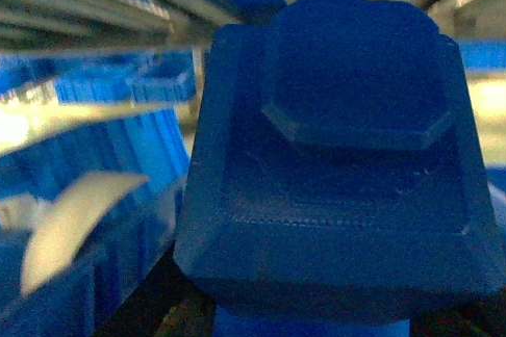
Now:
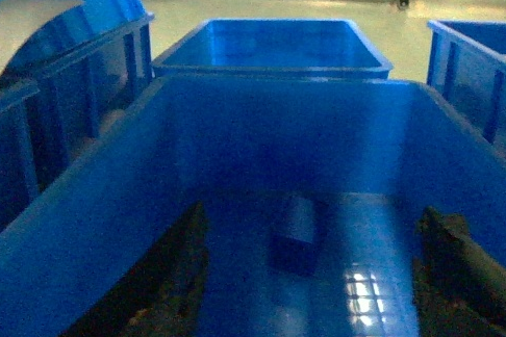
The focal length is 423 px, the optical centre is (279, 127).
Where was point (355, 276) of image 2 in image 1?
out of view
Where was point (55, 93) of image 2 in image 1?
[117, 252]
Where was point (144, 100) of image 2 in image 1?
hidden
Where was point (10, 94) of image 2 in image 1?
[83, 260]
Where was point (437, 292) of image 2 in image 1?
on the gripper
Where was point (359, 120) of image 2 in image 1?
hidden
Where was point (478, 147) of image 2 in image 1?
hidden
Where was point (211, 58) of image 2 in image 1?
hidden
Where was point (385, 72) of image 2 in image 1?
hidden
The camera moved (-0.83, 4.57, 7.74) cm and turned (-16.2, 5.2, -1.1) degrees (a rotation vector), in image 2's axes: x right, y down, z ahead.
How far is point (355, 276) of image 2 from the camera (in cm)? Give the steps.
Same point in image 1: out of view, so can't triangulate
Estimated depth ≈ 42.0 cm
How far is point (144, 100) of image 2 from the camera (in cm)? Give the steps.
Same point in image 1: hidden, so can't triangulate
Estimated depth ≈ 42.5 cm
